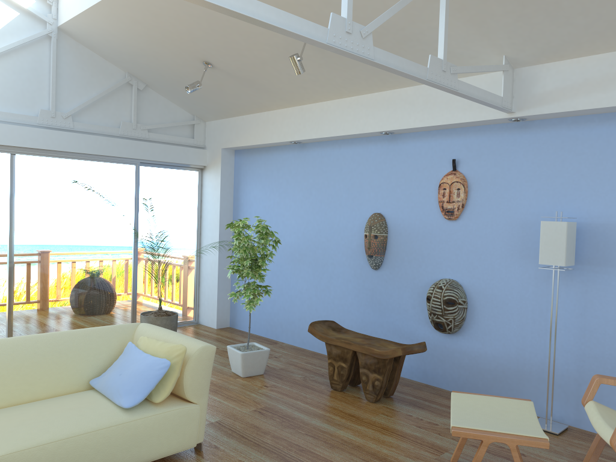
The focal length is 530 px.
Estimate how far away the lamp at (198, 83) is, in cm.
518.5
